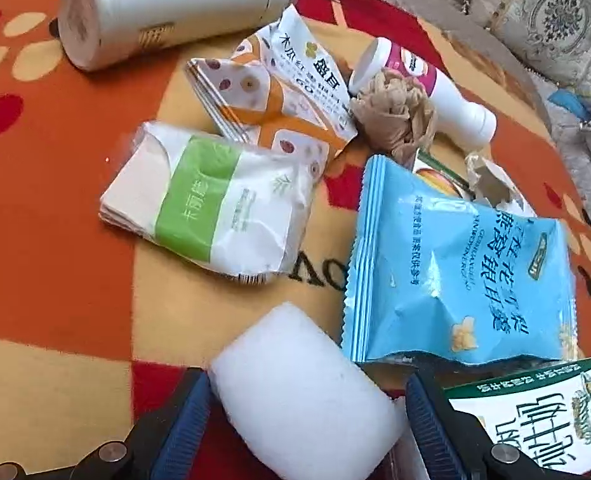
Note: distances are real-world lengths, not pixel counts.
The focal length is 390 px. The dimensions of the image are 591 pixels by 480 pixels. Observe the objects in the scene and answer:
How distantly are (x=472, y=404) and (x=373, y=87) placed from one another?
17.2 centimetres

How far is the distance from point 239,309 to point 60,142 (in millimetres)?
119

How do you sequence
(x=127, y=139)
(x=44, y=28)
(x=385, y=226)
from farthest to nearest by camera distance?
1. (x=44, y=28)
2. (x=127, y=139)
3. (x=385, y=226)

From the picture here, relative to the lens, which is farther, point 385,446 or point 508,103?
point 508,103

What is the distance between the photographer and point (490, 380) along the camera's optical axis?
124 mm

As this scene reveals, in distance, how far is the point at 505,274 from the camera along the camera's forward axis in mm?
148

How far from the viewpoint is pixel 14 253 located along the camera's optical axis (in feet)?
0.41

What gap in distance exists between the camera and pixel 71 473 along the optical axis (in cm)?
6.6

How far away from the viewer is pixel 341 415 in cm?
10.2

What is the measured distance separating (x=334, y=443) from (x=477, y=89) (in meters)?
0.43

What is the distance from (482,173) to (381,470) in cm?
15.4

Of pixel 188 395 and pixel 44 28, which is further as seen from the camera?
pixel 44 28

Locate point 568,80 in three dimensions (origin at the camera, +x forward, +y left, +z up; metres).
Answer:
(1.221, -1.097, 0.695)

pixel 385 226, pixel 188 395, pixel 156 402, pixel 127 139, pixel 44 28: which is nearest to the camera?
pixel 188 395

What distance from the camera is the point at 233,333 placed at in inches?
5.64

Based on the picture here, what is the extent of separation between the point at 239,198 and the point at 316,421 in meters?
0.09

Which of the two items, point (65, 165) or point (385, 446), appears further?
point (65, 165)

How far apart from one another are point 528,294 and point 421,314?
68 millimetres

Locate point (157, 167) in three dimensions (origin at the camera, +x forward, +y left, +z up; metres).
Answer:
(0.149, 0.055, 0.030)

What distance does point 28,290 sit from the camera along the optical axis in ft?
0.40

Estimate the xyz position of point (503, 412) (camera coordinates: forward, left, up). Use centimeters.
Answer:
(11.2, -7.2, -5.8)

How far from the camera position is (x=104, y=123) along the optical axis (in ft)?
0.58

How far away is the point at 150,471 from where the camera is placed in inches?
2.62
